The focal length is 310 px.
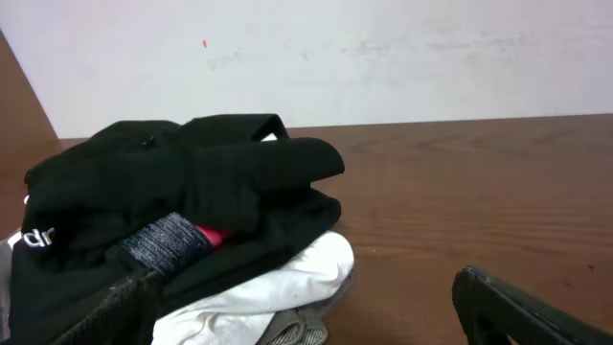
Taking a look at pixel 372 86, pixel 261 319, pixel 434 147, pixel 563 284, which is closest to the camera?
pixel 261 319

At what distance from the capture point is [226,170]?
0.204 meters

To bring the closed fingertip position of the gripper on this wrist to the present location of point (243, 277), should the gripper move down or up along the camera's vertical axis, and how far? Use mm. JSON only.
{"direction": "down", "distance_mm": 37}

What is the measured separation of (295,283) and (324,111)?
1.377ft

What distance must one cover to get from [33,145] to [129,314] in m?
0.703

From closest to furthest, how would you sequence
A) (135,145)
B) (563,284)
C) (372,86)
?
(135,145), (563,284), (372,86)

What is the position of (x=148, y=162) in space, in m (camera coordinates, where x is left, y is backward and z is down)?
(0.100, -0.193, -0.007)

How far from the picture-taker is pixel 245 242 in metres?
0.211

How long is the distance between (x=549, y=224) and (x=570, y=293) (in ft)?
0.316

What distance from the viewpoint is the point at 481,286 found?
0.267ft

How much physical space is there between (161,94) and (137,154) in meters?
0.440

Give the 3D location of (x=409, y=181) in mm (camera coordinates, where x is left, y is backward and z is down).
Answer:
(-141, -434, 12)

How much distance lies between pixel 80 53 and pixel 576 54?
874 millimetres

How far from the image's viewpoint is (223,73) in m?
0.561

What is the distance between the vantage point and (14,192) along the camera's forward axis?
1.531ft

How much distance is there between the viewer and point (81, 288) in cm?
16.6

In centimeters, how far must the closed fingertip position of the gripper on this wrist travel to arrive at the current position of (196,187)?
12.6

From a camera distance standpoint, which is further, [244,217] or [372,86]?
[372,86]

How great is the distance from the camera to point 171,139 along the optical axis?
0.816ft

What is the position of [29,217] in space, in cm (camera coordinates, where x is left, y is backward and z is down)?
(15.1, -16.7, 2.4)

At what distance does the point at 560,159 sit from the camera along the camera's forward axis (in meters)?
0.462

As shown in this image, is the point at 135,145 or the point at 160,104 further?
the point at 160,104

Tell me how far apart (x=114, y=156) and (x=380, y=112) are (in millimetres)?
492

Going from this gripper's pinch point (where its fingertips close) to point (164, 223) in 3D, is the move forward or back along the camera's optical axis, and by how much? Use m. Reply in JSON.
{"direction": "forward", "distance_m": 0.094}

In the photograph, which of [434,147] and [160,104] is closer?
[434,147]

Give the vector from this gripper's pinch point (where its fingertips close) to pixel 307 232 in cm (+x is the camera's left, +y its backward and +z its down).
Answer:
(0.0, -16.2, 1.5)

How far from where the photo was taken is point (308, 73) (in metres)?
0.560
